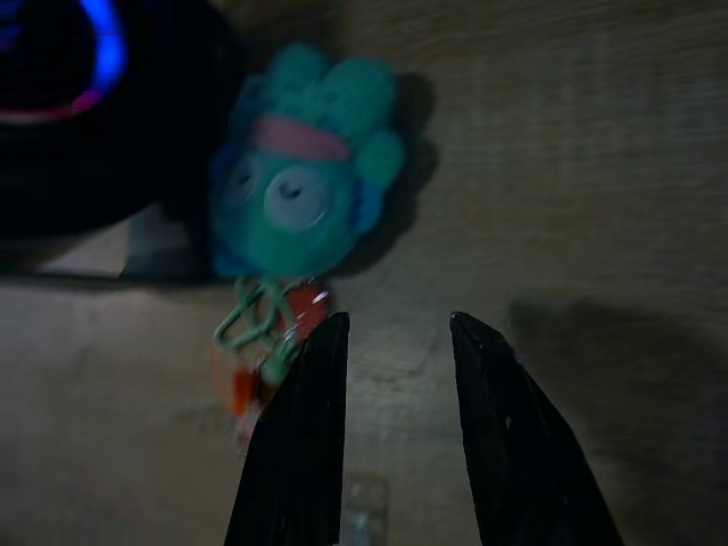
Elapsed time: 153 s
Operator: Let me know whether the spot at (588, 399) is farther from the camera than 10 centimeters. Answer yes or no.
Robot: yes
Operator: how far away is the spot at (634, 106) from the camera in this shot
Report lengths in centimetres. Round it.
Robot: 17 centimeters
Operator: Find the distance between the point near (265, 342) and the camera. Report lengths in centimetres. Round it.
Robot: 23 centimeters
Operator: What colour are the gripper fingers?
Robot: The gripper fingers are black.
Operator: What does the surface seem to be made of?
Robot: It seems to be made of wood or a wood-look material.
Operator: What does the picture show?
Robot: A dim view past two dark gripper fingers of a plush toy with big round eyes, a tangle of cord and small charms, and a dark object with a glowing light.
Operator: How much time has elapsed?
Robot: 153 seconds have elapsed.
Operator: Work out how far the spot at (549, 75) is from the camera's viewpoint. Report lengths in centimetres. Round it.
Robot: 19 centimeters
